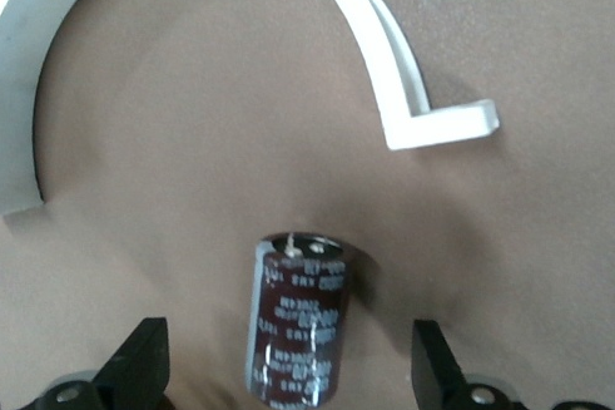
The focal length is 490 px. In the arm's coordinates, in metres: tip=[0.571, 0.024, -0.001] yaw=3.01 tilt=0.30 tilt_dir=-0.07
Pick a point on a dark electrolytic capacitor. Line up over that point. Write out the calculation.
Dark electrolytic capacitor: at (297, 321)
Where the gripper would land: (289, 352)
Offset right in the image ≈ 0.011 m
Offset up in the image ≈ 0.022 m
Image right, in the arm's axes = (cos(yaw), sin(yaw)) = (cos(3.01), sin(3.01)) = (-0.991, 0.131)
Image up, in the arm's axes = (-sin(yaw), cos(yaw)) = (-0.131, -0.991)
Move = offset right * image right + offset up * image up = 0.011 * (-0.991, 0.131) + 0.022 * (-0.131, -0.991) = (-0.014, -0.020) m
New position = tip + move = (0.571, 0.024) + (-0.014, -0.020) = (0.557, 0.004) m
Distance to move = sqrt((-0.014)^2 + (-0.020)^2) = 0.024 m
Lined up before the move (within 0.02 m)? 0.024 >= 0.02, so no
